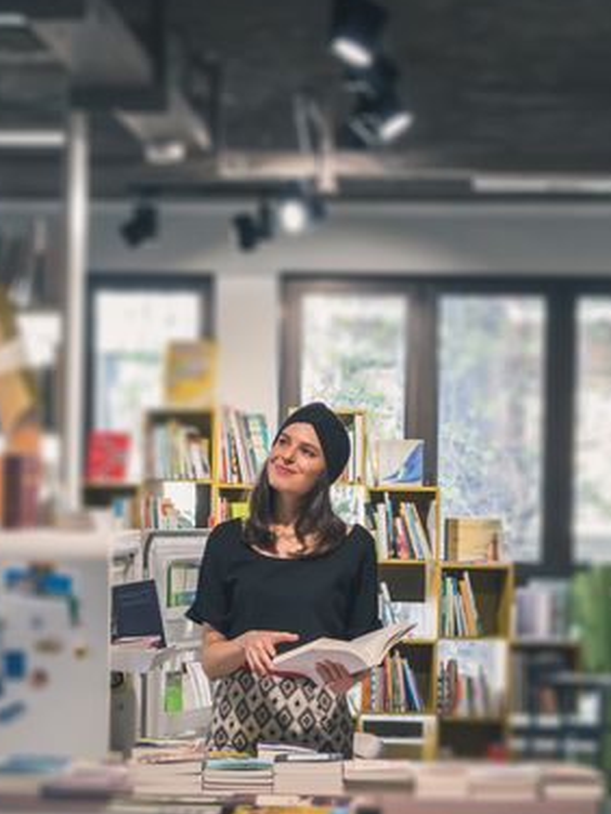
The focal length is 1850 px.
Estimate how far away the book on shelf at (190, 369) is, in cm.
939.5
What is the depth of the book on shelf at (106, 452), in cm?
939.8
